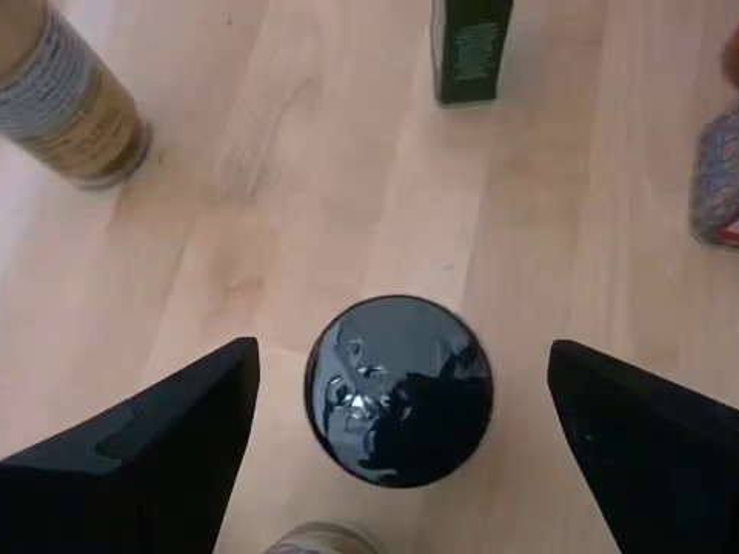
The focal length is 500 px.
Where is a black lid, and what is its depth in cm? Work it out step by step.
Pixel: (397, 377)
Endpoints: (399, 296), (399, 487)
Apparent span = 487 - 296 = 191 px
Actual span: about 4.2 cm
Depth = focal length * actual span / apparent span = 500 * 4.2 / 191 = 11.0 cm
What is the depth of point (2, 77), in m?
0.190
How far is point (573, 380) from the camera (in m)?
0.098
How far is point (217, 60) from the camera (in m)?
0.284
